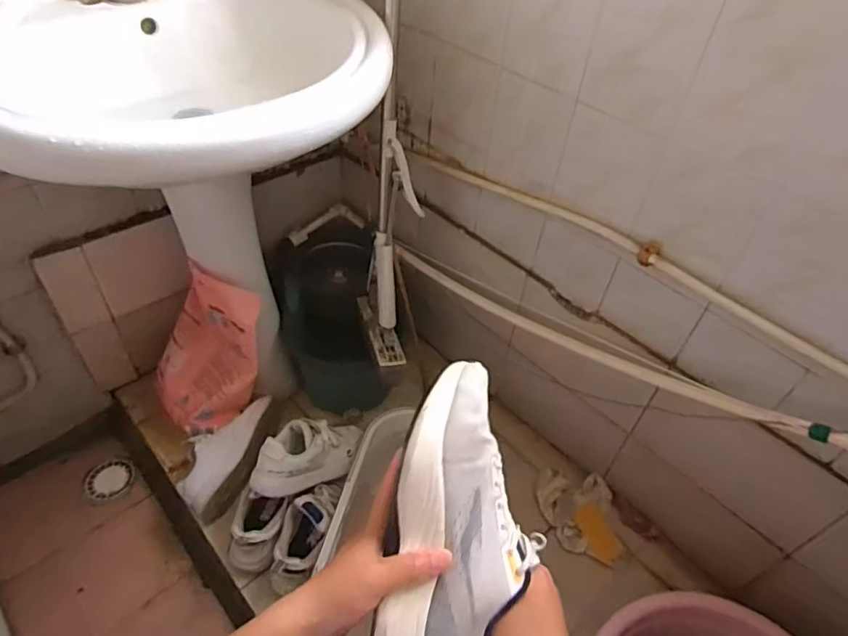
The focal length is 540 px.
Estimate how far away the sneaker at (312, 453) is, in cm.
99.4
